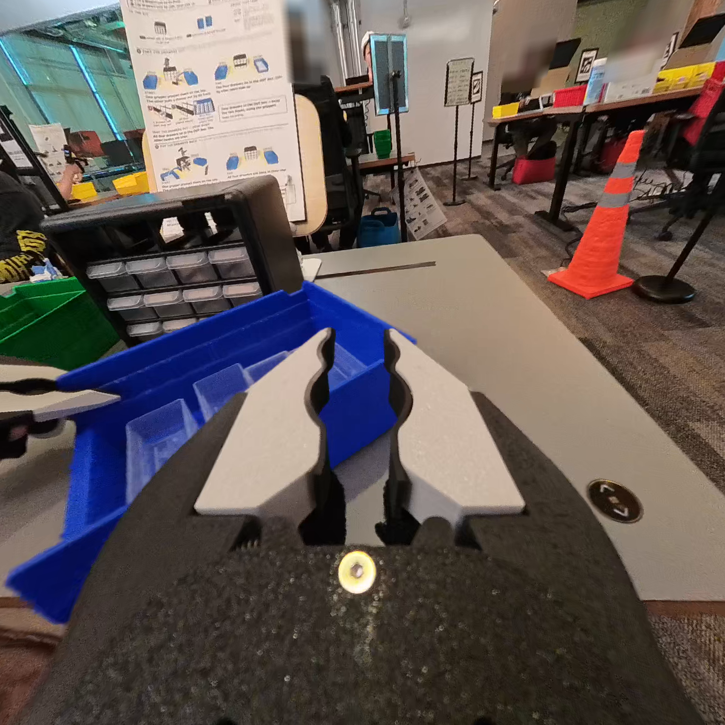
Say which is more distant from the camera: the spot at <502, 246> or the spot at <720, 305>.
The spot at <502, 246>
Say which is more distant from the camera: the spot at <47, 377> or the spot at <289, 361>.
The spot at <47, 377>
Say which is more distant from the camera: the spot at <319, 296> or the spot at <386, 133>.
The spot at <386, 133>
What depth would a depth sensor at the camera report for the spot at <519, 333>?
41.8 cm
How far is it from the spot at <386, 133> over to the spot at <47, 377>?
240.3 cm
How far off is the spot at <289, 361> from the spot at <519, 333>?
39.4 cm
I want to know how far the spot at <720, 305> is from the spot at <502, 246>.
126.8 cm
